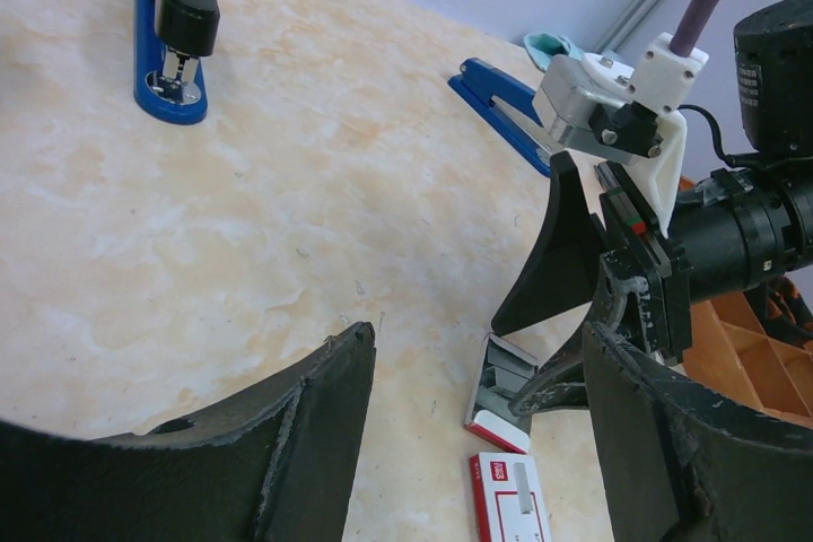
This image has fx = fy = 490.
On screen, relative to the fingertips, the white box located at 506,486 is lower.
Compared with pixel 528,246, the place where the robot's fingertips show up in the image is lower.
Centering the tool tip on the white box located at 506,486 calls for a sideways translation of 1.5 centimetres to the right.
